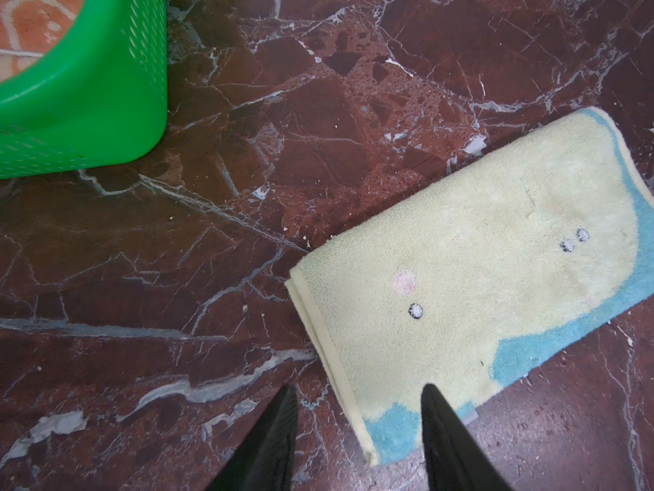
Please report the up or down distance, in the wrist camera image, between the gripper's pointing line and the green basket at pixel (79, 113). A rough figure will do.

0.08 m up

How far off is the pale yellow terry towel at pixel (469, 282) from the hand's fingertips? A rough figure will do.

0.12 m

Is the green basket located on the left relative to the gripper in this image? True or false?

true

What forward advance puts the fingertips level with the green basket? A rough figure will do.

0.10 m

